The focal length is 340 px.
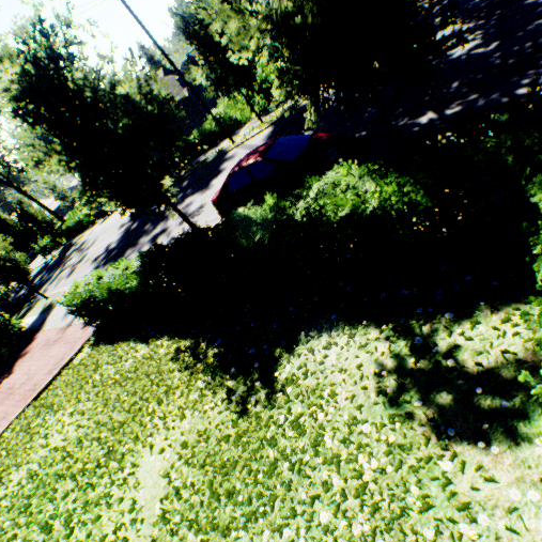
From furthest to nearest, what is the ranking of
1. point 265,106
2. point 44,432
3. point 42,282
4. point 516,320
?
1. point 42,282
2. point 265,106
3. point 44,432
4. point 516,320

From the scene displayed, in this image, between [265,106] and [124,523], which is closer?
[124,523]

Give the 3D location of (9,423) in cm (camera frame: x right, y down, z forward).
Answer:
(-818, 480, 1106)

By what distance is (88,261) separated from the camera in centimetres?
2611

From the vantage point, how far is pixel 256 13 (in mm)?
4840

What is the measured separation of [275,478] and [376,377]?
1716 millimetres

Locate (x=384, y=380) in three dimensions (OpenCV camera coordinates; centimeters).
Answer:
(141, 134, 414)

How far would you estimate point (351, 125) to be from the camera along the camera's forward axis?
38.1 feet

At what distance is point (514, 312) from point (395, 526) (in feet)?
8.65

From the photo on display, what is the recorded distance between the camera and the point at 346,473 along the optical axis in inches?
141

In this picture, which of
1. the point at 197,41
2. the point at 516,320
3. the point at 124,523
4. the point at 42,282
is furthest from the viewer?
the point at 42,282

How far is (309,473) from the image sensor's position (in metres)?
3.84

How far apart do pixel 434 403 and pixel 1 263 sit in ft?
90.9

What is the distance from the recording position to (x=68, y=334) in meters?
15.8

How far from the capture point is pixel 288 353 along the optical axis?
5.66 m

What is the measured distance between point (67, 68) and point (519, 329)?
11351 millimetres

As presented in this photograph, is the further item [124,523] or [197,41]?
[197,41]

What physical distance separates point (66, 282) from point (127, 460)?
76.9 feet

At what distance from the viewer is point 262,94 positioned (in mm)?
21339

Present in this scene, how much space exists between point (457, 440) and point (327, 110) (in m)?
13.9

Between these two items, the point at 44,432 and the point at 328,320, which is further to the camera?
the point at 44,432

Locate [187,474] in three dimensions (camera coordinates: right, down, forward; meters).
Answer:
(-1.16, 2.87, 4.85)

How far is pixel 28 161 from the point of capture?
8.91 m
